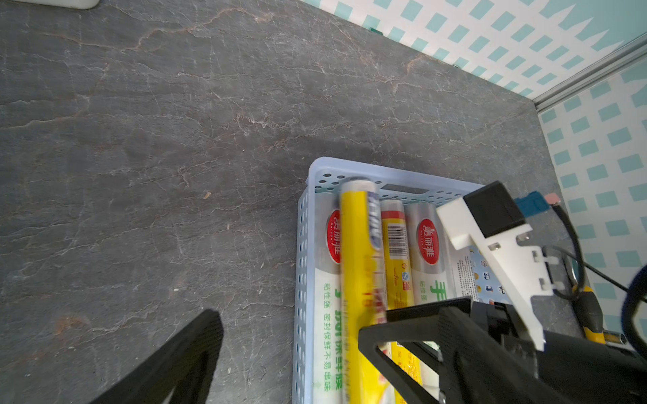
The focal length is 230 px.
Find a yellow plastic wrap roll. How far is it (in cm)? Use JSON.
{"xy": [362, 261], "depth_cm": 20.2}
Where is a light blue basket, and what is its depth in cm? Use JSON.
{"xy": [409, 187], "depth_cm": 26.6}
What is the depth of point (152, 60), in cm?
26.7
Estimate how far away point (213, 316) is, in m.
0.09
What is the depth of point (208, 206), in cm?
24.4
